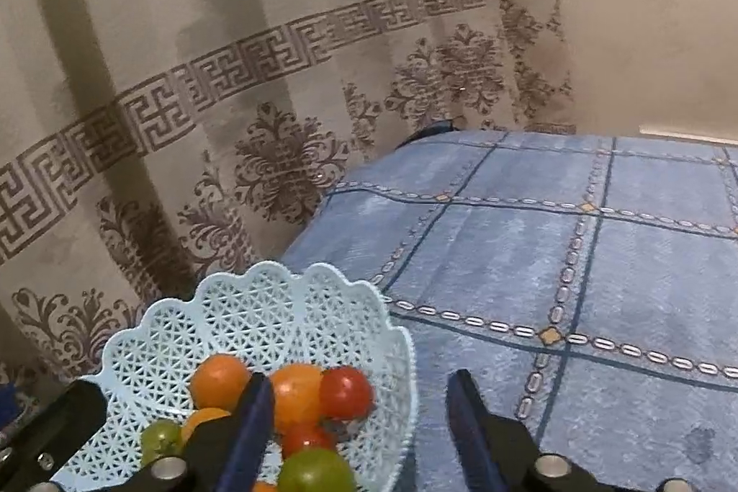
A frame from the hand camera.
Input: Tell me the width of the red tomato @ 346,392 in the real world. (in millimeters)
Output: 25 millimeters.
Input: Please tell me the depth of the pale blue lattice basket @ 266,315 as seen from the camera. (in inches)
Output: 11.0 inches.
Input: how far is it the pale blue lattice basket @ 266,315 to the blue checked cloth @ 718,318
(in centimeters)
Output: 28.2 centimeters.
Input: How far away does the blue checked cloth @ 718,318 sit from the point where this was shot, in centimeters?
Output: 19.6 centimeters.
